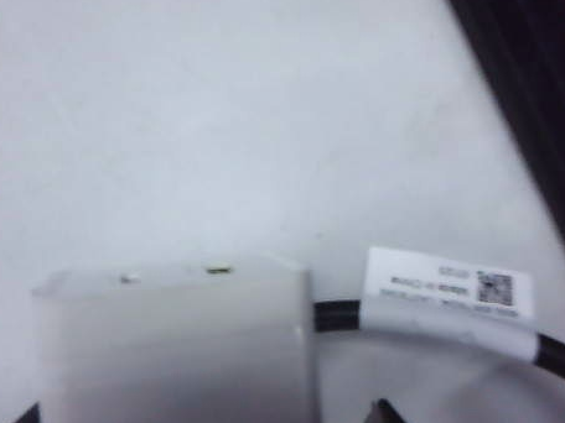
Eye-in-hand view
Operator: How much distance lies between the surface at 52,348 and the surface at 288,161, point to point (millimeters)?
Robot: Around 75 mm
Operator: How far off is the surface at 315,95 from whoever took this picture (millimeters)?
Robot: Around 144 mm
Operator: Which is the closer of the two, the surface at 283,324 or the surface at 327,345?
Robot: The surface at 283,324
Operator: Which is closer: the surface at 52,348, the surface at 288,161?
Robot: The surface at 52,348
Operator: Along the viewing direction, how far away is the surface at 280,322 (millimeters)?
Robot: Around 85 mm
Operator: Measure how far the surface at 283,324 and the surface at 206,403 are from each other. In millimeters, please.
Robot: Around 16 mm
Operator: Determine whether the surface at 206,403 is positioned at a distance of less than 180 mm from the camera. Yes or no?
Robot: Yes
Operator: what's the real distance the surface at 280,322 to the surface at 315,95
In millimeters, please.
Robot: Around 75 mm
